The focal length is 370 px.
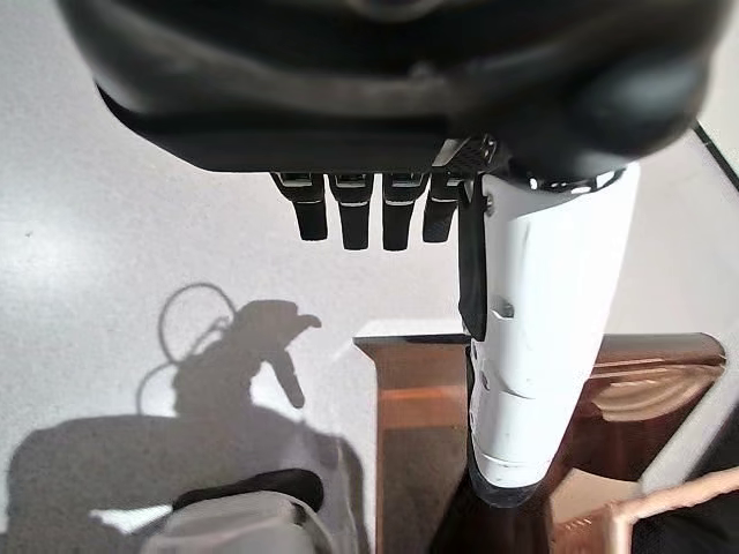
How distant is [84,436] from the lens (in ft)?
1.487

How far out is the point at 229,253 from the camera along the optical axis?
1.933 feet

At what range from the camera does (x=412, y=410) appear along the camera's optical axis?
2.043ft

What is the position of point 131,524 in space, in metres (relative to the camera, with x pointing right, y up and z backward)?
(-0.295, -0.299, -0.443)

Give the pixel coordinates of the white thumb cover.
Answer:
[536,346]

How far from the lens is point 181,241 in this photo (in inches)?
22.34

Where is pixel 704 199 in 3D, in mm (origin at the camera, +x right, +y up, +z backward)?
(985, 224, -1129)

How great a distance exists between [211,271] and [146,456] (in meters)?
0.256

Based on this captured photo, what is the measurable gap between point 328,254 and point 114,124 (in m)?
0.388

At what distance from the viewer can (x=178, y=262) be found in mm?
556

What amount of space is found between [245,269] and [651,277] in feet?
3.128

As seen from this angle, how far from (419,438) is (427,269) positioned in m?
0.298

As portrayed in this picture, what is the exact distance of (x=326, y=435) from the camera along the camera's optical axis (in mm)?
558

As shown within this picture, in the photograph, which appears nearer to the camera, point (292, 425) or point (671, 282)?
point (292, 425)

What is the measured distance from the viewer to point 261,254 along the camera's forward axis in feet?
1.996

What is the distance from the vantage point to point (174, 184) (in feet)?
1.933

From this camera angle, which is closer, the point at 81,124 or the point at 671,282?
the point at 81,124
